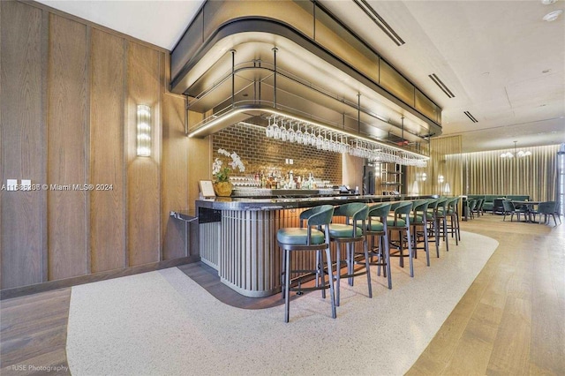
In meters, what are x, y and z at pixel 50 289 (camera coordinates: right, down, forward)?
(-3.01, 1.31, 3.15)

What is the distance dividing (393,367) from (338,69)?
3.45 meters

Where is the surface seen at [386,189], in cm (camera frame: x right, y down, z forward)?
(465, 6, 1088)

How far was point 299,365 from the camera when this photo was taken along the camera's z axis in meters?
1.71

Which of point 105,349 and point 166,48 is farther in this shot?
point 166,48

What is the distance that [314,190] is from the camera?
6609mm

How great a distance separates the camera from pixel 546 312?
8.18 feet

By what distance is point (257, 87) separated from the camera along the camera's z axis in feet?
13.4

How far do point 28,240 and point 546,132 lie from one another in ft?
51.7

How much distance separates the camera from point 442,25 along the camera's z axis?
3.48m

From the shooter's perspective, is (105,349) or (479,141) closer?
(105,349)

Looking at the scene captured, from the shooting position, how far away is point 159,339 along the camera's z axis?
2.03 metres

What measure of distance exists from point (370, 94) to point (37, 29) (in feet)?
16.2

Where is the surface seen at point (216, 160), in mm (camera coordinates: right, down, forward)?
(-1355, -573, 4996)

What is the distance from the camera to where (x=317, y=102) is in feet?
15.6

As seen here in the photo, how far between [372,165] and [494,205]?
352 inches

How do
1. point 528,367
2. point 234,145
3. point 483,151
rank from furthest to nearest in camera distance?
1. point 483,151
2. point 234,145
3. point 528,367

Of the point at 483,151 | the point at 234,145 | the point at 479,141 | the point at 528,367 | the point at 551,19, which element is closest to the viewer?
the point at 528,367

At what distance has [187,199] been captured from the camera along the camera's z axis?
4434mm

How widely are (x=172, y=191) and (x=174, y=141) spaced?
2.93ft

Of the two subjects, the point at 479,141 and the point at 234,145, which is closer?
the point at 234,145

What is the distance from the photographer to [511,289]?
305 centimetres

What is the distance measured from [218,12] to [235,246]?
2785mm
